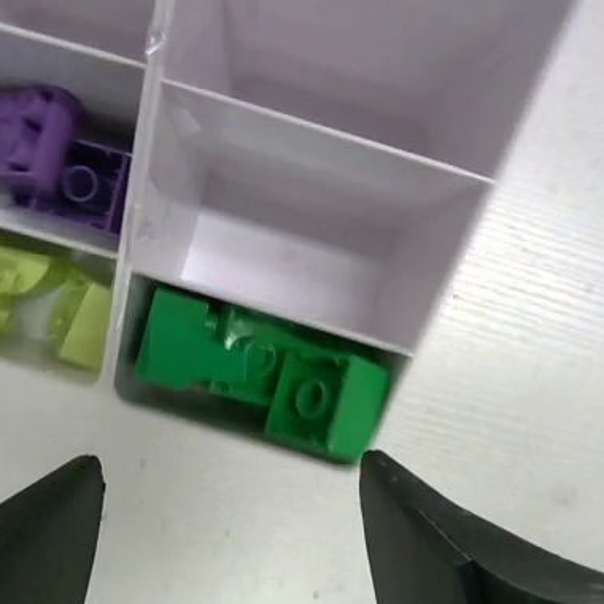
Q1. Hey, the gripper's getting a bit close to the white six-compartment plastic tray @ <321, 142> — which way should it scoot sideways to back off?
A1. left

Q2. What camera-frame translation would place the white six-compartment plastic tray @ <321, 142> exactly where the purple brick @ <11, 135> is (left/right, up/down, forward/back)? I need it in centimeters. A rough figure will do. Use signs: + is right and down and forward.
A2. -10, -2, 4

